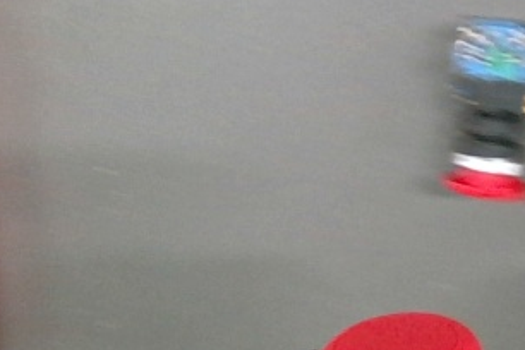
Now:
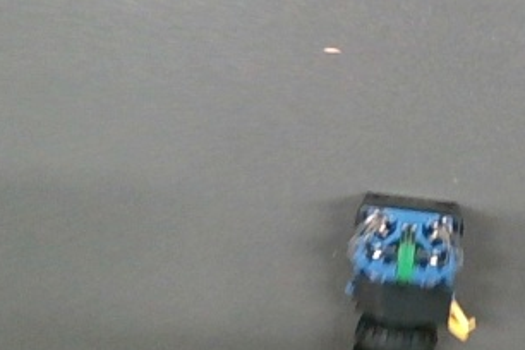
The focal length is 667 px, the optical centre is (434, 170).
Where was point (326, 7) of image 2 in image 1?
out of view
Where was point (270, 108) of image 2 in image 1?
out of view
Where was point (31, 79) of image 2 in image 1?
out of view
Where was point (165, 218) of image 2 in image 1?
[312, 48]
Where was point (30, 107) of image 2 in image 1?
out of view
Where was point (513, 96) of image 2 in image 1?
out of view
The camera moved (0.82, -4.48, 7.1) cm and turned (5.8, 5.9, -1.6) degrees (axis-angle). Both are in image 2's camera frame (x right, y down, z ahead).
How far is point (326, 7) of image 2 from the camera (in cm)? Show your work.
In image 1: out of view, so can't triangulate
Depth ≈ 22.6 cm
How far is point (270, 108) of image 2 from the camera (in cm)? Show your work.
In image 1: out of view, so can't triangulate
Depth ≈ 23.1 cm
